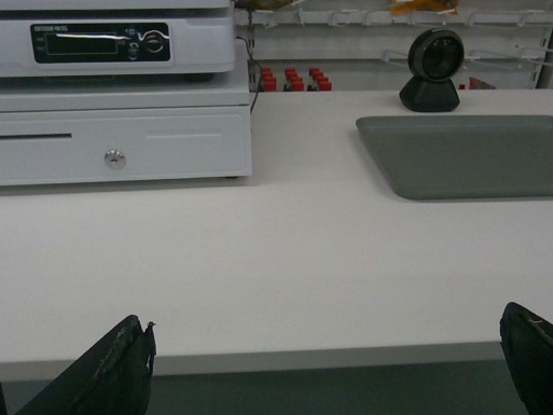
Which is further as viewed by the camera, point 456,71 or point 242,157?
point 456,71

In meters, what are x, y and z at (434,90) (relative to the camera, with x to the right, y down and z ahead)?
(0.279, -0.208, 0.772)

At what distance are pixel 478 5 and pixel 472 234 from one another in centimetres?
112.2

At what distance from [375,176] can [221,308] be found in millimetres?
292

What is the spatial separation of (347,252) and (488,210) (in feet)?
0.586

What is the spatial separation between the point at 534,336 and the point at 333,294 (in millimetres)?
255

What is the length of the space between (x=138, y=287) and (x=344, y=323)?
0.166 m

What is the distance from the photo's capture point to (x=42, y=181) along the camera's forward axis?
1.591 ft

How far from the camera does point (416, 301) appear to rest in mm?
329

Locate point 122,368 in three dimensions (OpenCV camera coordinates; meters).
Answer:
(-0.031, 0.032, 0.085)

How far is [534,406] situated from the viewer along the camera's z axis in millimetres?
87

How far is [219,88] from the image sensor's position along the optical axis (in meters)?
0.467

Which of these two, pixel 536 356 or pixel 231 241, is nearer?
pixel 536 356

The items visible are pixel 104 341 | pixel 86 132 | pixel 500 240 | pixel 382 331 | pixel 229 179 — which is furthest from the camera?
pixel 229 179

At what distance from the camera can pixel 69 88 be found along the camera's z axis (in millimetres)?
462

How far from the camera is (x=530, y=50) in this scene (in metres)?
1.335

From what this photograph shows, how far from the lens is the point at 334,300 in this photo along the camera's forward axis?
0.332 meters

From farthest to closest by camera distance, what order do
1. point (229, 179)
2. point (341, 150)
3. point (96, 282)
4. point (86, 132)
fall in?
point (341, 150), point (229, 179), point (86, 132), point (96, 282)

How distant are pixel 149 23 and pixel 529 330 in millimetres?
437

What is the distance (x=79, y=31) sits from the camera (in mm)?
425

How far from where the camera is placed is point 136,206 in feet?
1.536

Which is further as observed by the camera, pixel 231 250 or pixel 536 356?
pixel 231 250

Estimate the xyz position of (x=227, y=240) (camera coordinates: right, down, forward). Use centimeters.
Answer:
(-4.6, 3.1, 40.8)
